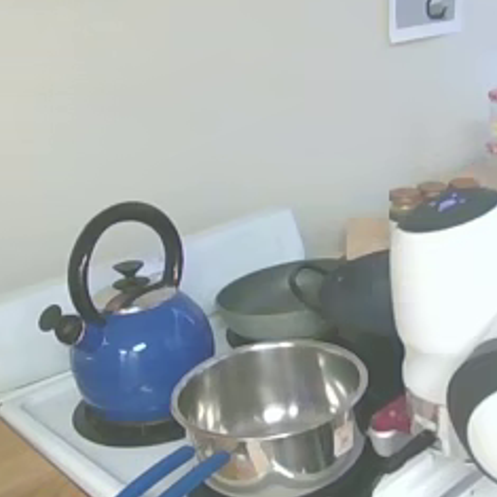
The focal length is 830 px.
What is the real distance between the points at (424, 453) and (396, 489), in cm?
3.4
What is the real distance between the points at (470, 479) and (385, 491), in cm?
7.6
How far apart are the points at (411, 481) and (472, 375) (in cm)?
15.2
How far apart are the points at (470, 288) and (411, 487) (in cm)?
14.7
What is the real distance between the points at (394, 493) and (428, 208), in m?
0.19
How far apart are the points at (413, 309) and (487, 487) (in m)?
0.17
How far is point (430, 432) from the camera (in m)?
0.57
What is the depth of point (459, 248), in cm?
50.1
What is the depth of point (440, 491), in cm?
58.3
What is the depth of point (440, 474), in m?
0.57
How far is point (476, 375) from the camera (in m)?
0.44
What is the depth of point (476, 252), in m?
0.50
